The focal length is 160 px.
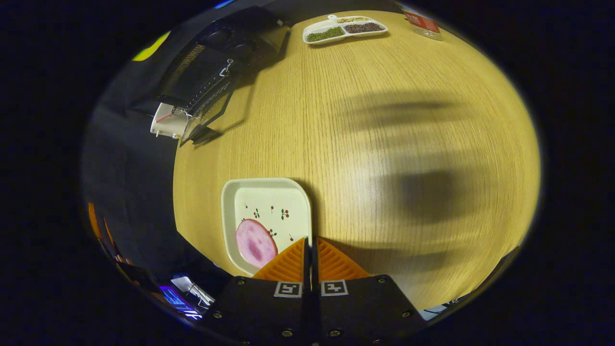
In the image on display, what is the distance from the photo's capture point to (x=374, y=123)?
120 mm

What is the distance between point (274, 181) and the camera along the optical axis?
149 mm

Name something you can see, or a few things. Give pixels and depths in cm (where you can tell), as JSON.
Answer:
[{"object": "cream square plate", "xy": [264, 209], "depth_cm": 16.6}, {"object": "oven", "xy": [207, 72]}, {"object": "wooden table", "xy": [394, 144], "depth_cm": 11.0}]

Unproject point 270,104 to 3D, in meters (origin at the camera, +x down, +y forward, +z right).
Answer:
(-0.117, 0.191, -0.055)

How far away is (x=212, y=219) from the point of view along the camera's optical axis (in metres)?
0.24

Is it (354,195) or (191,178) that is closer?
(354,195)

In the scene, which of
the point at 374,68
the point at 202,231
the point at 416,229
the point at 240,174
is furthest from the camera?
the point at 202,231

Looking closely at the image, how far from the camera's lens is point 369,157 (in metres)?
0.12

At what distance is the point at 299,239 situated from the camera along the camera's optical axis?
0.14 meters

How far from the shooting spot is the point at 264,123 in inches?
7.46

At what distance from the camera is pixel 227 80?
206mm

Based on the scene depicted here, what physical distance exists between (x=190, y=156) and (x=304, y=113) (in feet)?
1.28

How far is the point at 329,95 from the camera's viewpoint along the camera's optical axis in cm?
14.5

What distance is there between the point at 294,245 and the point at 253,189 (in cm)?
9.3

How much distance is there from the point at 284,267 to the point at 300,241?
0.135ft

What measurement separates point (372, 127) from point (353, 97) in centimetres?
4.4

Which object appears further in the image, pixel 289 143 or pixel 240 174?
pixel 240 174

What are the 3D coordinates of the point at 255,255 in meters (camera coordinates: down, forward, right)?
(0.115, 0.164, -0.068)
